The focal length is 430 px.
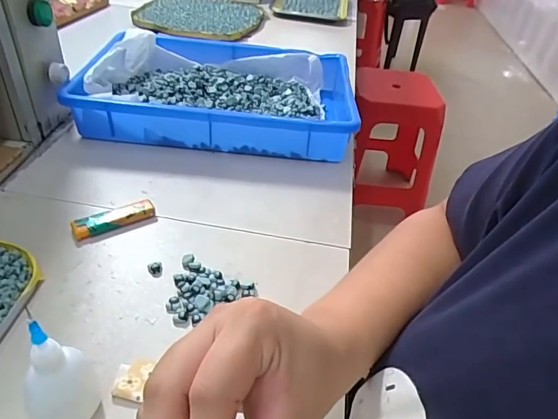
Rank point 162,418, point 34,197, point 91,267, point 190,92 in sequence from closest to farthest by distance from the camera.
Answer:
point 162,418
point 91,267
point 34,197
point 190,92

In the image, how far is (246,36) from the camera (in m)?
0.909

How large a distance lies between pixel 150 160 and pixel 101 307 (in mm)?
227

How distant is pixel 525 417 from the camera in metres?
0.170

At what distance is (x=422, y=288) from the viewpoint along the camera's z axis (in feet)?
0.907

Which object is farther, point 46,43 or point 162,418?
point 46,43

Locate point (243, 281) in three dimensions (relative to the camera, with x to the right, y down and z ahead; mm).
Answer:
(-33, 66, 391)

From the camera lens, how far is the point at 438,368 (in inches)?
8.24

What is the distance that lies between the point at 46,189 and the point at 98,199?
0.060m

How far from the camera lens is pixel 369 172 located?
1999 millimetres

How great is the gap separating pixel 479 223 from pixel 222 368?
0.693 feet

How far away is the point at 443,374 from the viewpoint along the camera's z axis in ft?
0.672

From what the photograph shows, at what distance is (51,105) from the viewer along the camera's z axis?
1.800 feet

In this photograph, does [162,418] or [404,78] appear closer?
[162,418]

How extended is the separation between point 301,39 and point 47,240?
2.738 feet

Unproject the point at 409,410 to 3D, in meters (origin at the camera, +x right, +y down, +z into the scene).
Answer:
(0.064, 0.098, 0.209)

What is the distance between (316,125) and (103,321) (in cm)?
31.1

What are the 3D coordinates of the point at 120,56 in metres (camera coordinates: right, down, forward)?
(-0.229, -0.221, 0.618)

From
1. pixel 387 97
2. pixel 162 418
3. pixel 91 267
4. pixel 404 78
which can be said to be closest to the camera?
pixel 162 418

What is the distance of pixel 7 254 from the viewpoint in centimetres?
37.6

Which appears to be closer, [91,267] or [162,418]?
[162,418]

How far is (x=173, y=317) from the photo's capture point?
1.160ft

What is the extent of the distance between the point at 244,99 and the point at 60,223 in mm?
332
